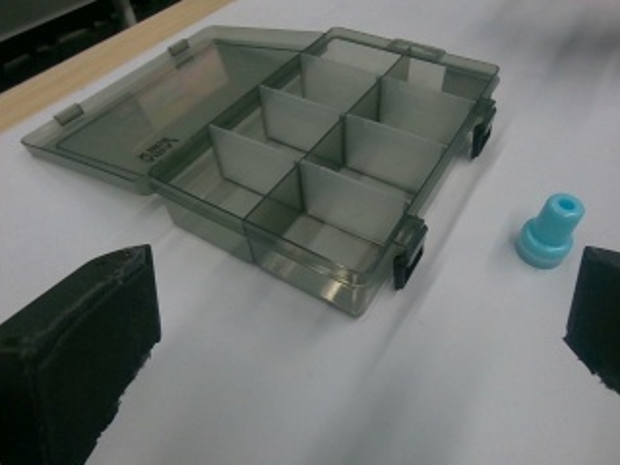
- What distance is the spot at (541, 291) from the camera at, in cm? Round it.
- It's about 21 cm away.
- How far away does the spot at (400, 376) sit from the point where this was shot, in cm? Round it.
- Roughly 19 cm.
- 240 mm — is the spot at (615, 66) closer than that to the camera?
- no
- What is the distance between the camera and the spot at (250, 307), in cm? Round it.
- Around 22 cm.
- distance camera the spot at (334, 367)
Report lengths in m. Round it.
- I'd say 0.20 m.
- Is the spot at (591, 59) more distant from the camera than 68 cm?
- no
